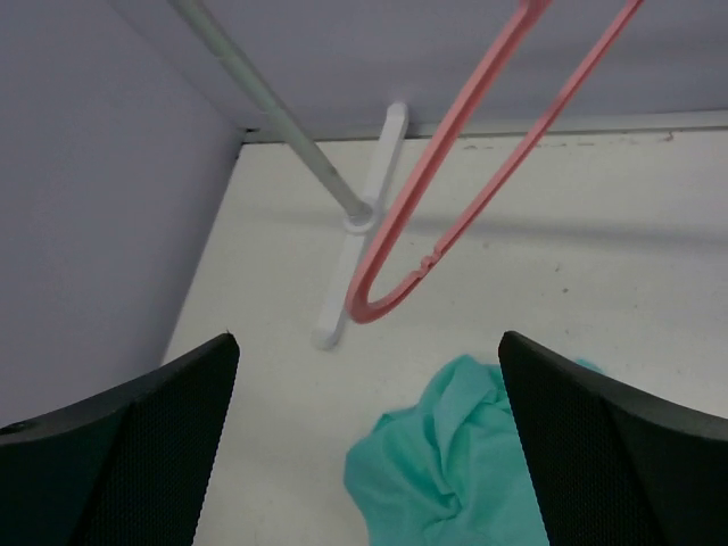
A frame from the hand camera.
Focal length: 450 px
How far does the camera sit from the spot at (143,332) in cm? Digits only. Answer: 73.3
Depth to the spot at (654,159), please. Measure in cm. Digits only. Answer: 51.6
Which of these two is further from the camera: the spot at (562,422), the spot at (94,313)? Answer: spot at (94,313)
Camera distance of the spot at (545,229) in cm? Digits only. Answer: 53.9
